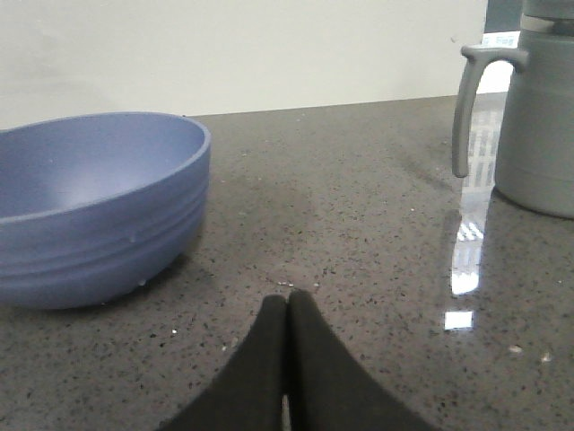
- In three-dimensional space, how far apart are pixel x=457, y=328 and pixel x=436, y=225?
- 9.5 cm
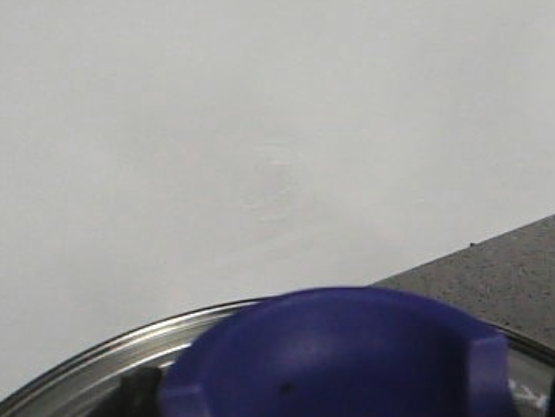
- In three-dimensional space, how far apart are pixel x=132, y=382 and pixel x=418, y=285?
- 37.9 cm
